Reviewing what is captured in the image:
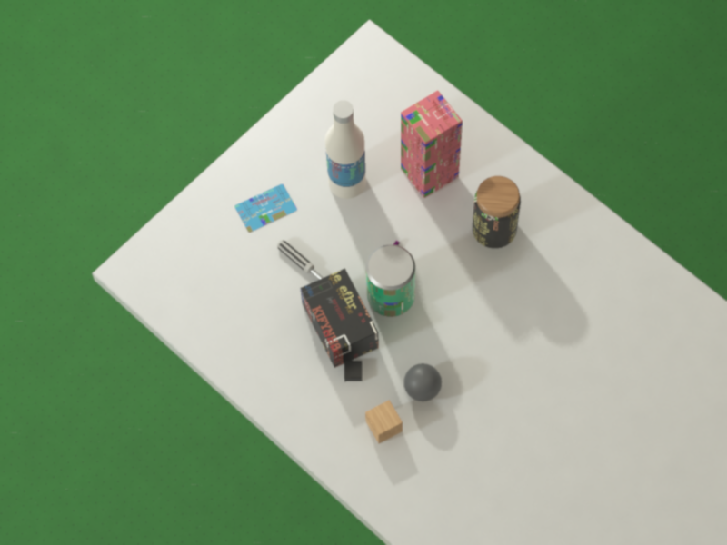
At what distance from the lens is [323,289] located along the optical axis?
267.0cm

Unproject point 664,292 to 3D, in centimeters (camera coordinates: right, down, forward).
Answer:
(46.2, 3.1, 272.7)

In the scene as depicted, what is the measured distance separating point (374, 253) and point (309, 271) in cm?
14.2

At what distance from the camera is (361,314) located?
104.39 inches

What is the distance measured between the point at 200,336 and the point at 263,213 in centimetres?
22.8

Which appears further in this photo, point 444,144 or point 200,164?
point 200,164

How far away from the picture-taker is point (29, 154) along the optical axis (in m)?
3.648

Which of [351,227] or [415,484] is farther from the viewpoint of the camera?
[351,227]

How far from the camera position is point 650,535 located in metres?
2.568

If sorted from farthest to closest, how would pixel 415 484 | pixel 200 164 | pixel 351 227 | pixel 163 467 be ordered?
pixel 200 164 → pixel 163 467 → pixel 351 227 → pixel 415 484

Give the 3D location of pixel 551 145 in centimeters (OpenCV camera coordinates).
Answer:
(38.3, -25.9, 363.5)

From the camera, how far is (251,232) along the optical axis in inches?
109.54

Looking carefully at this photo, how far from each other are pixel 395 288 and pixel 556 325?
26.7 cm

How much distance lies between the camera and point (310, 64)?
3725mm

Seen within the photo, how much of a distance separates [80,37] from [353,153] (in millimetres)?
1273

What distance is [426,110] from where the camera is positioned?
8.720ft

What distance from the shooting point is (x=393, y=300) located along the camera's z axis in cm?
265.6
